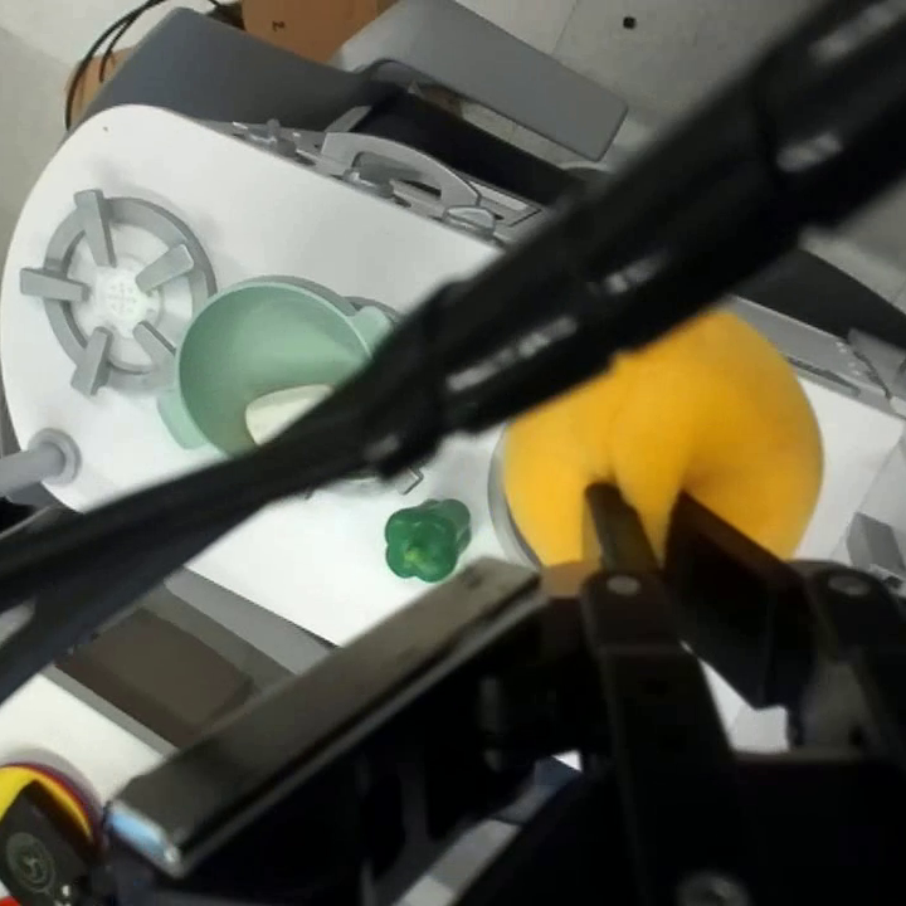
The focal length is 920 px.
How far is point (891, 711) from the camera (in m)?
0.093
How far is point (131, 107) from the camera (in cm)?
59.1
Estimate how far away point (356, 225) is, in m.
0.564
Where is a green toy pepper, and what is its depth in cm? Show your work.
Location: (425, 530)
Opposite edges: (385, 541), (468, 541)
Span in pixels = 468 − 385 = 83 px
True span ≈ 5.0 cm
Distance from the camera = focal length × true span ÷ span in pixels = 920 × 5.0 ÷ 83 = 55.4 cm
